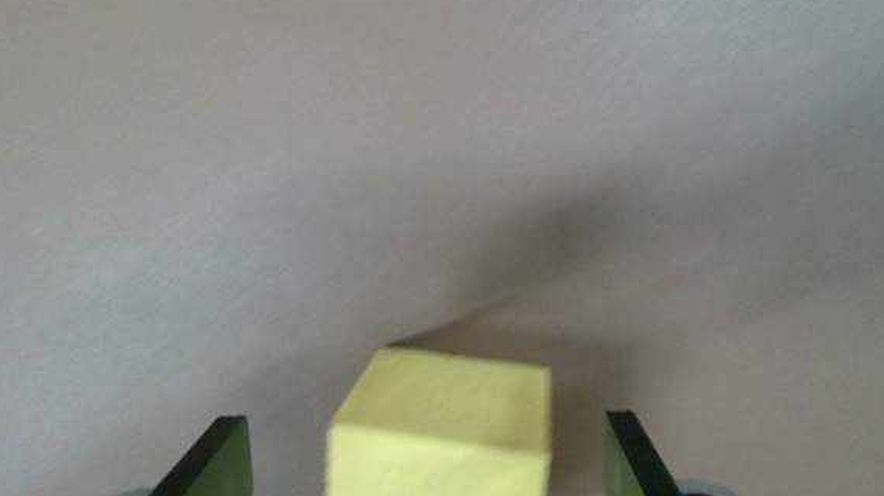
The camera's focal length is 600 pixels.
[request] relative position of the loose yellow foam cube at pixel (433, 471) wrt fingertips in gripper coords
Answer in centimetres.
[reply] right by 0.1, down by 1.8, forward by 0.4
